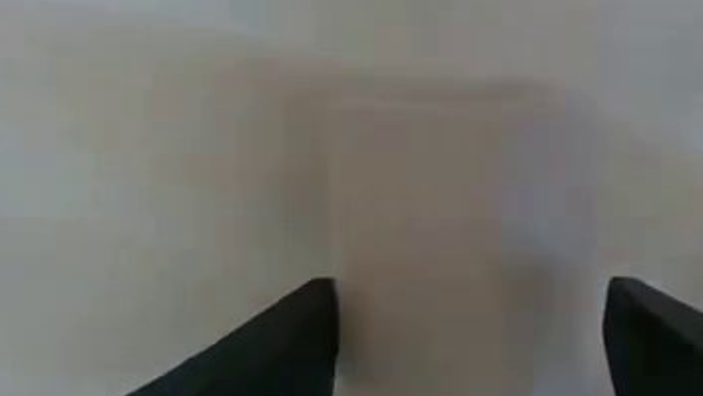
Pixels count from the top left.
Find the small tan block. Give the pixel, then the depth in centimetres. x=437, y=203, 12.1 cm
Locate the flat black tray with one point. No flat black tray visible
